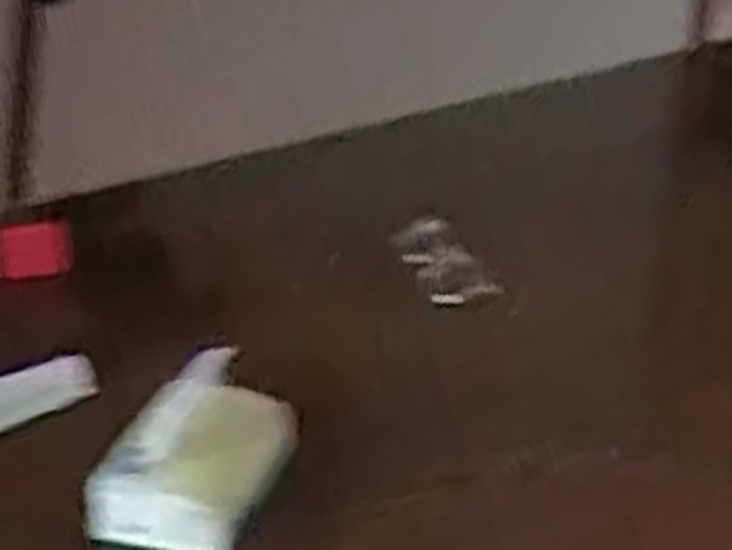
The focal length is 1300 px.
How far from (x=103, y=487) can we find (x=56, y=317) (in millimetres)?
654

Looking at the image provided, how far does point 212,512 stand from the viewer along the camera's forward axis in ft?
2.830

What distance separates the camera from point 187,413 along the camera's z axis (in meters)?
0.915

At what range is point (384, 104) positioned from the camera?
1.492 metres

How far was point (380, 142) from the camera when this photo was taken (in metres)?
1.515

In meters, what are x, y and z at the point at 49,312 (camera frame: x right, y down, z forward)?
(-0.368, 0.043, 1.492)

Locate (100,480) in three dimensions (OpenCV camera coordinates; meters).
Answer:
(-0.185, 0.143, 0.898)

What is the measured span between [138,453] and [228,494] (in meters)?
0.072

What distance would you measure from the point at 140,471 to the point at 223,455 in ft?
0.202

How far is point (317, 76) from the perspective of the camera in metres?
1.390

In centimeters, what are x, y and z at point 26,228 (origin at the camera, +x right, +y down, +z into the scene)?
(-34.0, -4.6, 128.5)

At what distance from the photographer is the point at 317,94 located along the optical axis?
1.438 metres

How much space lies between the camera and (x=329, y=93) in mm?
1415

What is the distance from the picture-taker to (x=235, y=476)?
92.5 centimetres

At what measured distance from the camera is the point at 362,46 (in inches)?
54.98
